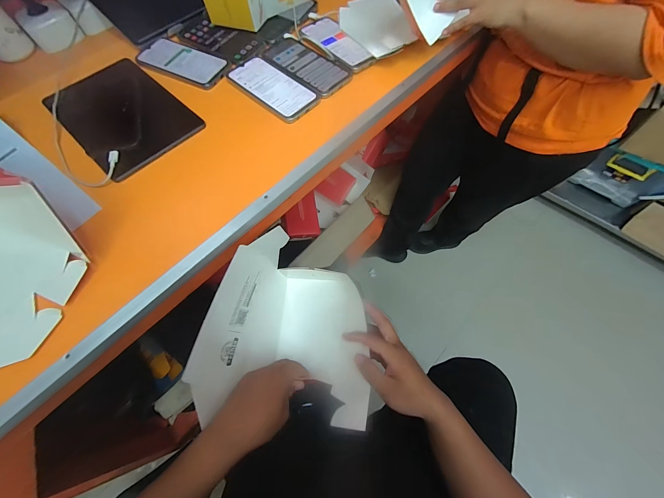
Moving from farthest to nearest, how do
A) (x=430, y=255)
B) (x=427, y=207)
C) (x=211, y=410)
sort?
(x=430, y=255), (x=427, y=207), (x=211, y=410)

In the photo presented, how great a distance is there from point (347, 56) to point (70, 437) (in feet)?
3.34

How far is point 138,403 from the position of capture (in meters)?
0.77

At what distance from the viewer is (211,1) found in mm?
513

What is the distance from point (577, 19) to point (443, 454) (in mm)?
679

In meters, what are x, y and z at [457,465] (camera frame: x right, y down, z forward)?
(0.168, 0.290, 0.372)

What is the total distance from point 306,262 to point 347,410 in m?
0.59

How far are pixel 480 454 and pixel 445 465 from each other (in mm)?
52

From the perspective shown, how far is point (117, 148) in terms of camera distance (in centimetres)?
42.6

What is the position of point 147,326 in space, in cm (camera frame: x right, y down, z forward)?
(-24.6, 10.3, 37.1)

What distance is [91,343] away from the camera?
319 mm

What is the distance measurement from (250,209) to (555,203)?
1.63 m

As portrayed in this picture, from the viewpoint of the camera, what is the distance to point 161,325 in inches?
31.51

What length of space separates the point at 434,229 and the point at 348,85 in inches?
34.66

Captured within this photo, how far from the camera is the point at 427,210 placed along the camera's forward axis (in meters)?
1.19

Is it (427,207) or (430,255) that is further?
(430,255)

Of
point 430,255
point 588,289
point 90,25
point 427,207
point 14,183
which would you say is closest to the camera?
point 14,183

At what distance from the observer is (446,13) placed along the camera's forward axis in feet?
1.60

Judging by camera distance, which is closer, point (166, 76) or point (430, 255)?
point (166, 76)

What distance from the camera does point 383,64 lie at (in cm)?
51.7

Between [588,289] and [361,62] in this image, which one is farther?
[588,289]

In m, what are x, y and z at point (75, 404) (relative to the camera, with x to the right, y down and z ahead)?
(-0.587, 0.355, 0.639)

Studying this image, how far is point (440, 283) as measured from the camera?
133.8cm
